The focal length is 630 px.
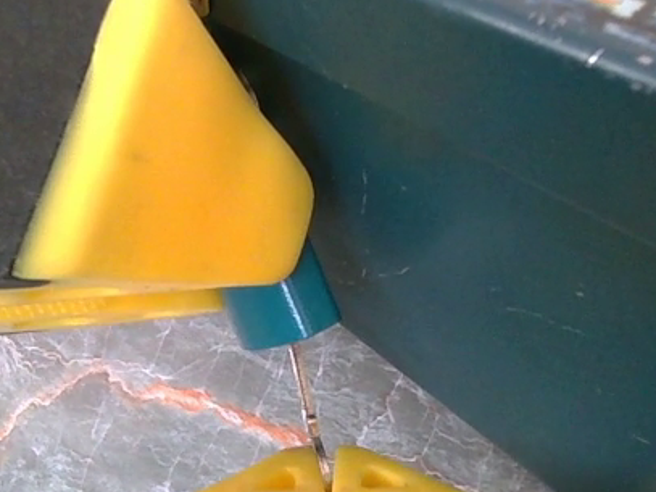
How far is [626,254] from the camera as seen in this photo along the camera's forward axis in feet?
0.20

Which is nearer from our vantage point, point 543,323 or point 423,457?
point 543,323

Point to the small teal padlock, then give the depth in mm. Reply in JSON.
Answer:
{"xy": [281, 310], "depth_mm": 88}

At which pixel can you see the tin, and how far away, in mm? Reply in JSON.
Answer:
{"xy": [584, 168], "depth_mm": 57}

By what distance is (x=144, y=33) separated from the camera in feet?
0.20

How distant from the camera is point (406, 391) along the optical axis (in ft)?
0.51

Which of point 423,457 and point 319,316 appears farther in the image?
point 423,457

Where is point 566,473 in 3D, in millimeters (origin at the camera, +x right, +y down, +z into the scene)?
(43, 41, 113)

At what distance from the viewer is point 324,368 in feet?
0.54

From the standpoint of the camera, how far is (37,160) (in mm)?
55

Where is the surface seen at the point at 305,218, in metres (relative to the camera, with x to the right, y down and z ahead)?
(-0.003, -0.004, 0.086)

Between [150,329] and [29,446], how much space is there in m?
0.05

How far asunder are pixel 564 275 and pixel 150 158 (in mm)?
46

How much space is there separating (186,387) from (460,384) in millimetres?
88

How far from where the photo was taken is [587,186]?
5.8 cm

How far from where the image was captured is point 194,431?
6.69 inches

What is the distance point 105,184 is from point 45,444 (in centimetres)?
15.5

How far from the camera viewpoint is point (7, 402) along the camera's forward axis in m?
0.20

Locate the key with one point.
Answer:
(307, 402)
